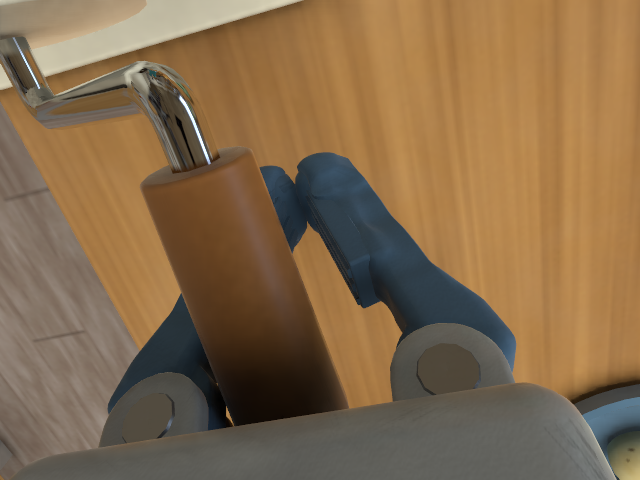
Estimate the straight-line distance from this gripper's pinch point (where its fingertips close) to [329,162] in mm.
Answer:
18

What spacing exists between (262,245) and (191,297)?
1.4 centimetres

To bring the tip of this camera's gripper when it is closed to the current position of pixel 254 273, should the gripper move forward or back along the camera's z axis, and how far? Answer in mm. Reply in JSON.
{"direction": "back", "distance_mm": 58}

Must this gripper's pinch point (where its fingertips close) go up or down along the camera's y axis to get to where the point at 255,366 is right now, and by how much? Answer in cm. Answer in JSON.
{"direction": "down", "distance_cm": 3.6}

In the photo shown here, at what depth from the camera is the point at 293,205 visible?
0.368 feet

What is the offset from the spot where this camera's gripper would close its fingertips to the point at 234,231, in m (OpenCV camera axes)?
(-0.007, 0.014, -0.061)

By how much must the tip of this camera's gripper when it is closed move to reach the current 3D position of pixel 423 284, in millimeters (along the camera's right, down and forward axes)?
(25, 23, -43)

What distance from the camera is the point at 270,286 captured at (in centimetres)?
6.6

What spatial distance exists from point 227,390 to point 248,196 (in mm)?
36

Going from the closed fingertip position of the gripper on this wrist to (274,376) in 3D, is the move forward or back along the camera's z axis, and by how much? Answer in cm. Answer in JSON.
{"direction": "back", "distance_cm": 5.1}

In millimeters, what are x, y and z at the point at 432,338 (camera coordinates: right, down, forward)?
(18, 16, 68)

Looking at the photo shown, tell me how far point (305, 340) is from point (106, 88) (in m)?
0.052

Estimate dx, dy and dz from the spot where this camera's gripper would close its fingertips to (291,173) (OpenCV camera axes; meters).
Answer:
(-0.013, -0.028, 0.146)

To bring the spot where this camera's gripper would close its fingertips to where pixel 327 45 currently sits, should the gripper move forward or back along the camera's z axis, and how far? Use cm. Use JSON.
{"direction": "forward", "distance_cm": 11.3}

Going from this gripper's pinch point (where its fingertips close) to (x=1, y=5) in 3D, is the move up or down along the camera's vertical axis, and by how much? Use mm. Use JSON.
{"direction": "up", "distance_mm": 28}

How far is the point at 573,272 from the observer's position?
0.957ft

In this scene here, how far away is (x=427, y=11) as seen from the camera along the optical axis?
0.740ft

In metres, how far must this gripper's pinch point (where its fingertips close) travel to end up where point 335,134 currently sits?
0.144

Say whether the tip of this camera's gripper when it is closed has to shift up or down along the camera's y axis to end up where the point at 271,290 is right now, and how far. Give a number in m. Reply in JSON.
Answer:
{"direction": "down", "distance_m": 0.023}

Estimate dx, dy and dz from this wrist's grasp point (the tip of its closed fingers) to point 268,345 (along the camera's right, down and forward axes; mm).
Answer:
(-3, 32, -54)
